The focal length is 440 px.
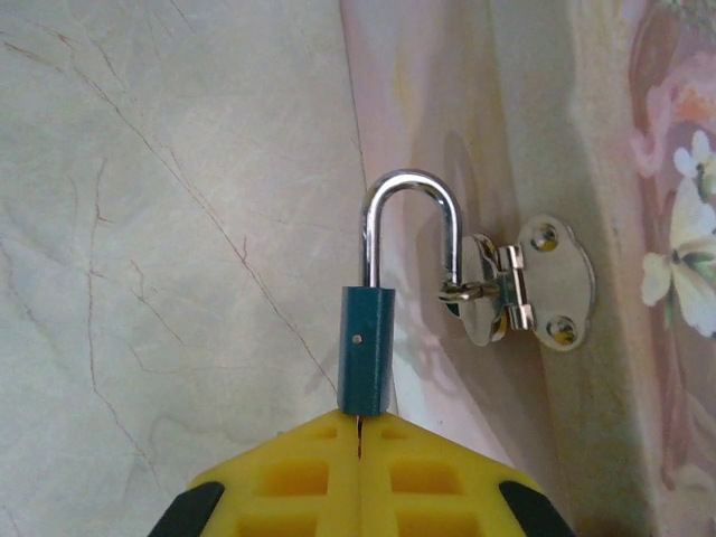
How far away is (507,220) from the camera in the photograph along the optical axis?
8.1 centimetres

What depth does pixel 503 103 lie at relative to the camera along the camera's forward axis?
7.8 centimetres

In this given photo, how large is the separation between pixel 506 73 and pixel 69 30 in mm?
116

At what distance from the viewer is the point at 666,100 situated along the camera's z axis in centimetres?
7.5

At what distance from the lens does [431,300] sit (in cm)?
12.1

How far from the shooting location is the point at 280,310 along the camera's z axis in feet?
0.43

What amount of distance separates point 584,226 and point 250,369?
0.10 meters

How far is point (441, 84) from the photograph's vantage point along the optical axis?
97 millimetres

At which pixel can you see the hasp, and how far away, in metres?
(528, 291), 0.076 metres

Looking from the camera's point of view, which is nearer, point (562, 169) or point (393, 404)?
point (562, 169)

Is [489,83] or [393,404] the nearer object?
[489,83]

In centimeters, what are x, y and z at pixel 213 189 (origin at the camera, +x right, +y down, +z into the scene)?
(-4.1, -2.4, 12.8)

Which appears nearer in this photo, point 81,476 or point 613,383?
point 613,383

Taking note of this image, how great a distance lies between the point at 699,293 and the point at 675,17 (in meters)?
0.05

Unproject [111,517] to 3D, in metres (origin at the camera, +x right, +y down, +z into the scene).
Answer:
(-0.062, 0.063, 0.111)

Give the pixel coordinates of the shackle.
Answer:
[408,224]

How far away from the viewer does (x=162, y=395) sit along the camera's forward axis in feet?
0.39

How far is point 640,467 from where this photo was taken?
64 mm
